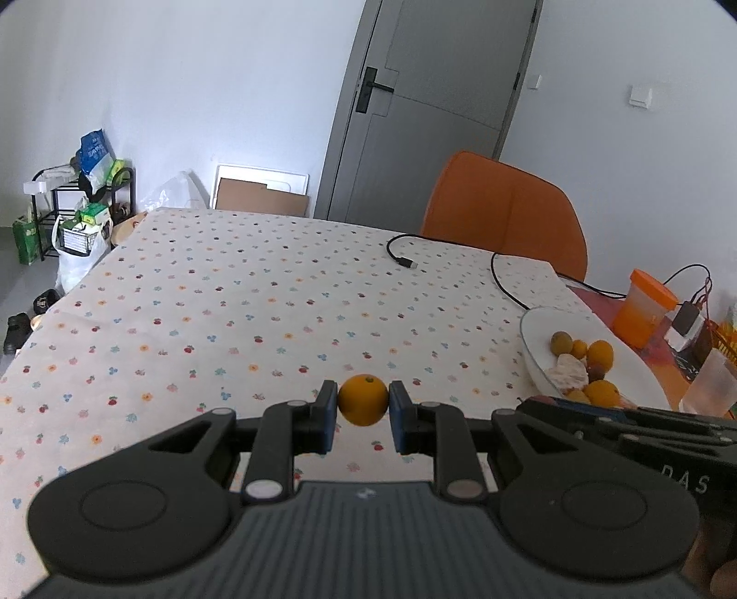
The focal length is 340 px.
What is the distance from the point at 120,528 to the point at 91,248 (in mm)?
1599

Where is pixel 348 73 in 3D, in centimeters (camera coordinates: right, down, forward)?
(-8.2, -107.2, 130.8)

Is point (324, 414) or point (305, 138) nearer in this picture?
point (324, 414)

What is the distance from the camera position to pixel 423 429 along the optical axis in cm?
9.9

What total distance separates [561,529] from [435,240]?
53.5 centimetres

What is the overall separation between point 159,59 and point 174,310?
1664mm

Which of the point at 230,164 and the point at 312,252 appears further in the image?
the point at 230,164

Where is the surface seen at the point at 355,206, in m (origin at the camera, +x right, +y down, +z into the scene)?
(-0.056, -0.512, 1.684)

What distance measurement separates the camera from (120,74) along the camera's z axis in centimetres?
106.3

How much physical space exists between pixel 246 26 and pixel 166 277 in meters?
1.53

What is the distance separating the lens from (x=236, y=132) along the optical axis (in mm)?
1397

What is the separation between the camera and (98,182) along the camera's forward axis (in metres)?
1.17

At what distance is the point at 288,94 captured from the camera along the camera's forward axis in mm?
1338

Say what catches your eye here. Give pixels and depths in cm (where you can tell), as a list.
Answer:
- black cable (404,262)
- clear cup (710,385)
- orange-lidded cup (645,307): 41.6 cm
- orange chair (502,217): 76.2 cm

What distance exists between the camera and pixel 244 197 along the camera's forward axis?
1505mm

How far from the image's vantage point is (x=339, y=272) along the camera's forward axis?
386 mm

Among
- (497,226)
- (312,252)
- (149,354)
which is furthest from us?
(497,226)

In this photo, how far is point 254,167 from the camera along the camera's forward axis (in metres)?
1.51
